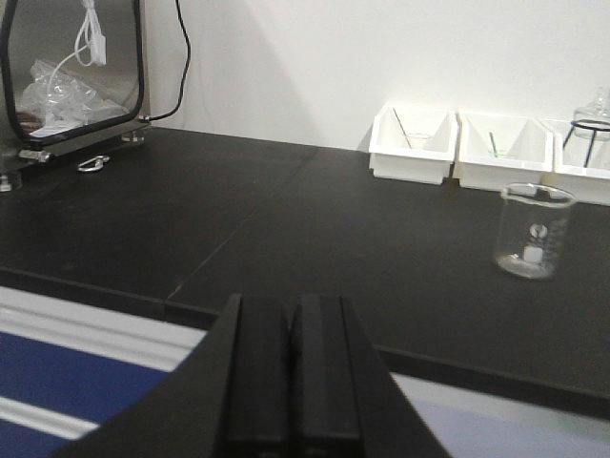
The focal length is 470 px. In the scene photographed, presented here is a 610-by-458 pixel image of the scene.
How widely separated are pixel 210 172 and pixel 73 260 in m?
0.38

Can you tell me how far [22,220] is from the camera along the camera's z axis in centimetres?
65.9

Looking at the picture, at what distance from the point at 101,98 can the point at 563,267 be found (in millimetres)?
876

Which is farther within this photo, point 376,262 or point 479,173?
point 479,173

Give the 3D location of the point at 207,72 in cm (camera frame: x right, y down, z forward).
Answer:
(-21.7, -32.9, 114.8)

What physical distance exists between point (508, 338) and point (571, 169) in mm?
505

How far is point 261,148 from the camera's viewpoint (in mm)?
1098

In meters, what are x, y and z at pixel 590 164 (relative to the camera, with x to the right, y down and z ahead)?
(0.543, -0.079, 0.875)

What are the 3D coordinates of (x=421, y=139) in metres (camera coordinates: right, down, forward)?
(0.286, -0.155, 1.073)

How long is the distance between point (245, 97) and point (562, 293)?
0.83 metres

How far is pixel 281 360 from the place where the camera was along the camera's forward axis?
9.5cm

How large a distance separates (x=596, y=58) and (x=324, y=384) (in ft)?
3.66

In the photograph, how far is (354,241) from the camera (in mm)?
640

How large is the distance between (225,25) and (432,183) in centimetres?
60.5

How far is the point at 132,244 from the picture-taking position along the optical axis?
601 mm

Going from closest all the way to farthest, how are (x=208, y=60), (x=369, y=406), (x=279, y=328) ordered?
(x=369, y=406) → (x=279, y=328) → (x=208, y=60)

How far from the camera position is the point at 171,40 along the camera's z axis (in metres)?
1.14

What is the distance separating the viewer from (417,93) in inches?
41.88

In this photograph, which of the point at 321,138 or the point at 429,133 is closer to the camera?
the point at 429,133

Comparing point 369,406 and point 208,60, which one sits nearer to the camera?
point 369,406

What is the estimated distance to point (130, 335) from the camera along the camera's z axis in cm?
49.9

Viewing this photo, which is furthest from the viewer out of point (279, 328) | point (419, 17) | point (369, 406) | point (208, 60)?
point (208, 60)

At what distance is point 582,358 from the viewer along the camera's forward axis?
0.43 m
